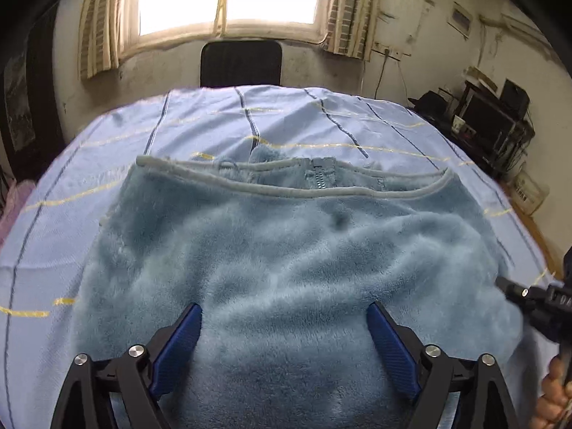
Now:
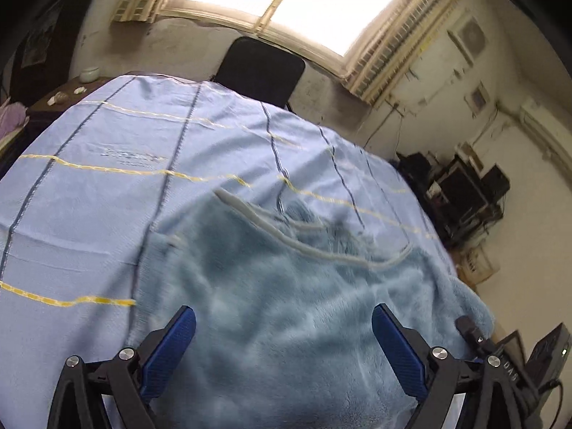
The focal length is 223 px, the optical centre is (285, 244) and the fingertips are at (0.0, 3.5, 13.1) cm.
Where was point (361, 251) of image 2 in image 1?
[361, 179]
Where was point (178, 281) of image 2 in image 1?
[97, 256]
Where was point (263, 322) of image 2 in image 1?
[199, 293]
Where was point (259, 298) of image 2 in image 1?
[194, 263]
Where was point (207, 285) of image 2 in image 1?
[131, 257]
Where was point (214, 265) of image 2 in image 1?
[140, 234]
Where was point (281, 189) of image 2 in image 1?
[250, 147]
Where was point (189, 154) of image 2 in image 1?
[154, 152]
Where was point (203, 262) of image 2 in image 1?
[127, 233]
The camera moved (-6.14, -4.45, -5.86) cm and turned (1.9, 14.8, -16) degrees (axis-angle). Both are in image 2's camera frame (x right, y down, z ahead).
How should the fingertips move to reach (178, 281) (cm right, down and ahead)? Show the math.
In image 1: (97, 256)
Lens distortion: too large to triangulate
Depth ≈ 13.2 cm
Right of the camera ≈ -6.9 cm
Down from the camera ≈ 2.4 cm
From the fingertips = (right, down, depth) - fingertips = (-6.9, 2.4, 13.2) - (0.0, 3.5, 13.1) = (-6.9, -1.1, 0.1) cm
Between the fingers? no
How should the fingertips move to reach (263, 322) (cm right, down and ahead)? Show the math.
In image 1: (199, 293)
Lens distortion: small
With the camera's turn undone = (199, 293) rotated by (-1.9, -14.8, 16) degrees = (110, 270)
Parallax in x = 110 - 263 = -153 px
Pixels from centre = 110 - 285 = -175 px
Depth = (focal length · move right - pixels from centre · move ahead) / parallax = (223 · (-6.14) - (-175) · (-5.86)) / (-153) = (-1369.22 - 1025.5) / (-153) = -2394.72 / (-153) = 15.7 cm
Right of the camera ≈ -1.6 cm
Down from the camera ≈ 5.7 cm
From the fingertips = (right, down, depth) - fingertips = (-1.6, 5.7, 15.7) - (0.0, 3.5, 13.1) = (-1.6, 2.2, 2.6) cm
Between the fingers? no
